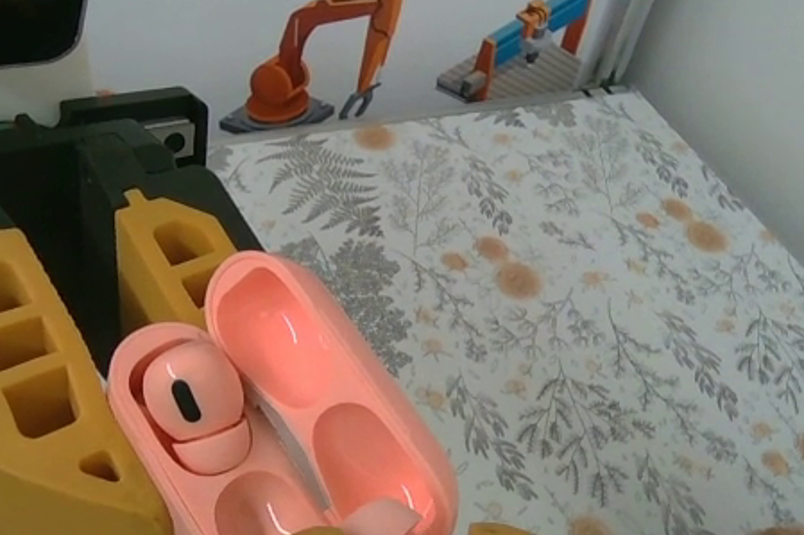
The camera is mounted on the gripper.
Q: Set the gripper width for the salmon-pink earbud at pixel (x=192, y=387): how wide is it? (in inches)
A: Measured across, the salmon-pink earbud at pixel (x=192, y=387) comes to 0.6 in.
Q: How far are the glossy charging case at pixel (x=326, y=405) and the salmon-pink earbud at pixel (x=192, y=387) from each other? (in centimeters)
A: The real-world distance between the glossy charging case at pixel (x=326, y=405) and the salmon-pink earbud at pixel (x=192, y=387) is approximately 2.1 cm.
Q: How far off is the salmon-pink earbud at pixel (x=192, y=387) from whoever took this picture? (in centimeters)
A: Seen from the camera, the salmon-pink earbud at pixel (x=192, y=387) lies at a depth of 11.1 cm.
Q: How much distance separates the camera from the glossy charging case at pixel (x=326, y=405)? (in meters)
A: Measured from the camera, the glossy charging case at pixel (x=326, y=405) is 0.115 m away.
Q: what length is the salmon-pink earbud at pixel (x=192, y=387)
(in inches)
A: The real-world length of the salmon-pink earbud at pixel (x=192, y=387) comes to approximately 0.9 in.
